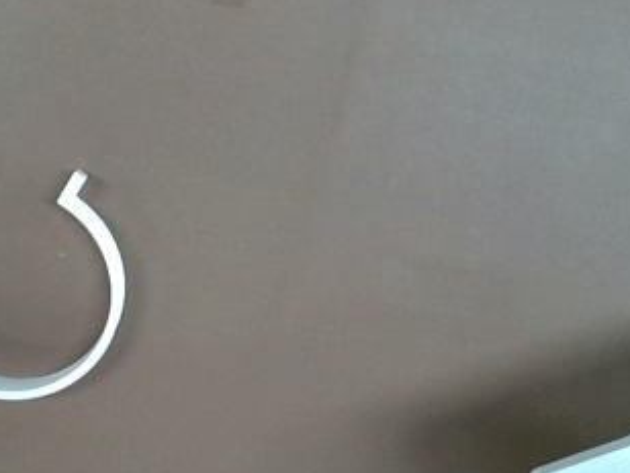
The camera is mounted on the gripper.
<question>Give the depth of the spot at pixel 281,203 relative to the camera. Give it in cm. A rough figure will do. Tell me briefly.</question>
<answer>In this image, the depth of the spot at pixel 281,203 is roughly 57 cm.</answer>
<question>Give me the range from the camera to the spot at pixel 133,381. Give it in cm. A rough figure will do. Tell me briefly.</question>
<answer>The spot at pixel 133,381 sits 58 cm from the camera.</answer>
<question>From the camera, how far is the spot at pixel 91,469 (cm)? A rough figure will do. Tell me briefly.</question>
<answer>The range from the camera to the spot at pixel 91,469 is 58 cm.</answer>
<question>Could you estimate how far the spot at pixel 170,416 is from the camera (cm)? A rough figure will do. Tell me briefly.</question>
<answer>The spot at pixel 170,416 lies at roughly 58 cm from the camera.</answer>
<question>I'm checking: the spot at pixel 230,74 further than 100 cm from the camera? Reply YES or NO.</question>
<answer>NO</answer>
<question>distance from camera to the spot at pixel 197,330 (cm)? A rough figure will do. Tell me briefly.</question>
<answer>The distance between the lens and the spot at pixel 197,330 is 58 cm.</answer>
